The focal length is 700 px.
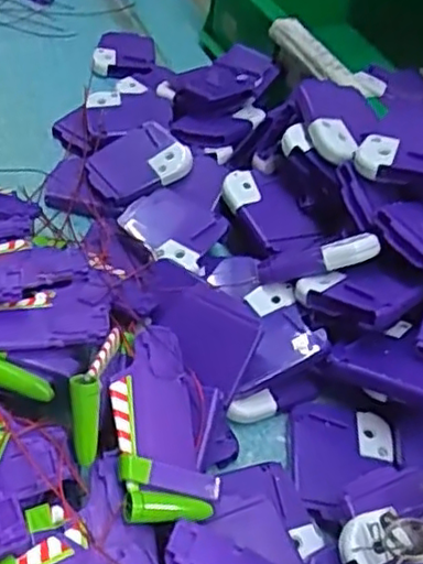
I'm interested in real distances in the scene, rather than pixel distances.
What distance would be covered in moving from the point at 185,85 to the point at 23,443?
12.54 inches

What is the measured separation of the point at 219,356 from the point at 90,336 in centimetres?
6.4

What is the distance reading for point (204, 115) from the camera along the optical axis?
492mm

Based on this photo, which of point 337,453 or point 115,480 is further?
point 337,453

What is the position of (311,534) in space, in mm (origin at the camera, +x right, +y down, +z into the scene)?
(44, 114, 322)

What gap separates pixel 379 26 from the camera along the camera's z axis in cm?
68.9

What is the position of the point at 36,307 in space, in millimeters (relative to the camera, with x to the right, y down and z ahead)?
(-87, 13, 339)

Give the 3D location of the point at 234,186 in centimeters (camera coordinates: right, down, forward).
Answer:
(1.3, -5.8, 43.0)

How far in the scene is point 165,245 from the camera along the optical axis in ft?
1.332

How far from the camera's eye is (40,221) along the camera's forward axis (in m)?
0.401

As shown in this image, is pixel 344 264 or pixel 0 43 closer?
pixel 344 264

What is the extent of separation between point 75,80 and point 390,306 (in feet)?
0.976

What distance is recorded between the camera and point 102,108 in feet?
1.604

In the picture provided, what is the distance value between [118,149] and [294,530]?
0.858ft

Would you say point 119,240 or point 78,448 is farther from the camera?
point 119,240

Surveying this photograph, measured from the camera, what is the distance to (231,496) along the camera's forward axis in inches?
12.19

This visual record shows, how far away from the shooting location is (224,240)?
0.418 m

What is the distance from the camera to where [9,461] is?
10.81 inches

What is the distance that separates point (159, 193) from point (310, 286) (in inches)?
4.76

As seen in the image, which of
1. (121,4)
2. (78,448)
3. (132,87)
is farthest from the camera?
(121,4)

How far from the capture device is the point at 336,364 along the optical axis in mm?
357

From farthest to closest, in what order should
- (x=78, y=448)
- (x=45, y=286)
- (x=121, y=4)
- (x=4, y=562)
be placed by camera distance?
(x=121, y=4)
(x=45, y=286)
(x=78, y=448)
(x=4, y=562)

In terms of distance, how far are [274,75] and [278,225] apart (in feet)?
0.486
